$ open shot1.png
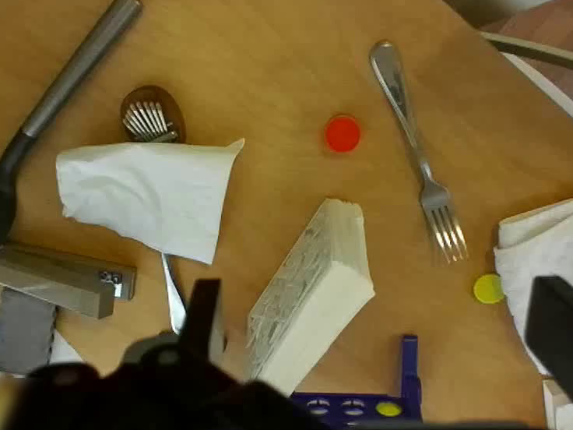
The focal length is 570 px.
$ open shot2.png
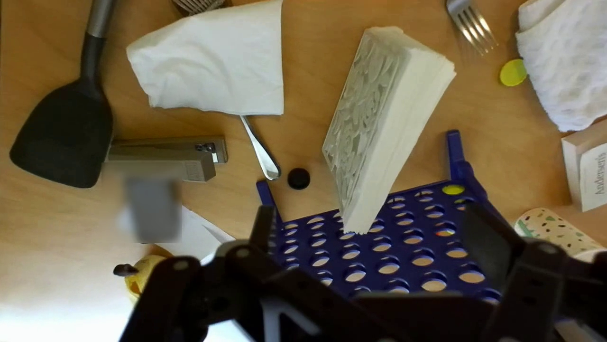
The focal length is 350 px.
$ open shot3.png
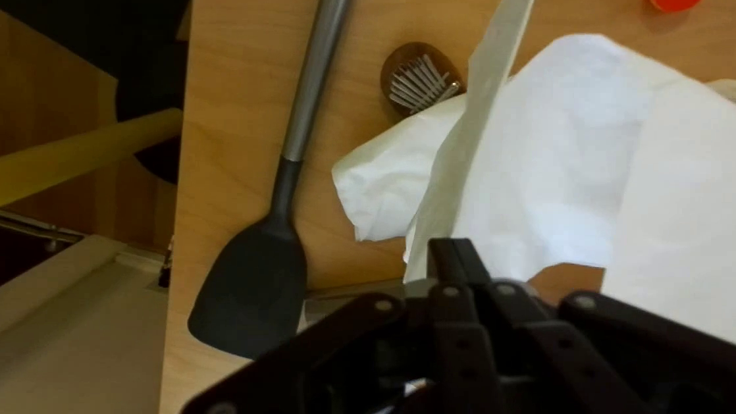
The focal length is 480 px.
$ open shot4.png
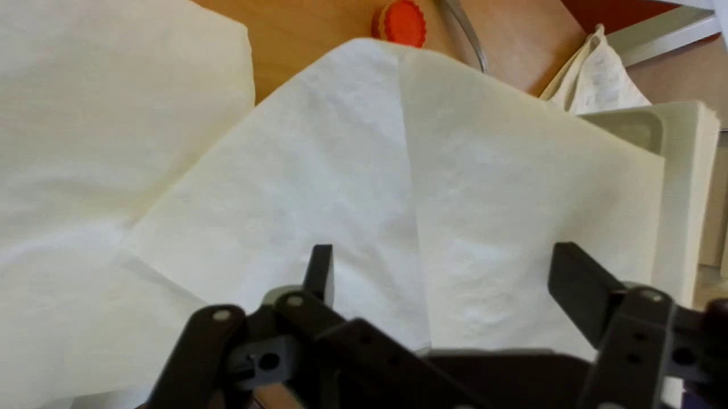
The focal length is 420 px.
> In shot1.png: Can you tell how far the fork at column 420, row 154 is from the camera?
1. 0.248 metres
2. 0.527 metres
2.
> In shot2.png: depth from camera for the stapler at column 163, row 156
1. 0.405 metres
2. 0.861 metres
1.
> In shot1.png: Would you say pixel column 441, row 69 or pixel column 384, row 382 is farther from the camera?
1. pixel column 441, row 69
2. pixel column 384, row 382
2.
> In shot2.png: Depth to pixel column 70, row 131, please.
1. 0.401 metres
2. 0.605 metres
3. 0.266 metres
1.
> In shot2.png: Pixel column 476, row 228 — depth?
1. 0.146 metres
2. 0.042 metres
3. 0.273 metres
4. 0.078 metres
1.
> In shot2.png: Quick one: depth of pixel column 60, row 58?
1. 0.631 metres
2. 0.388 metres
2.
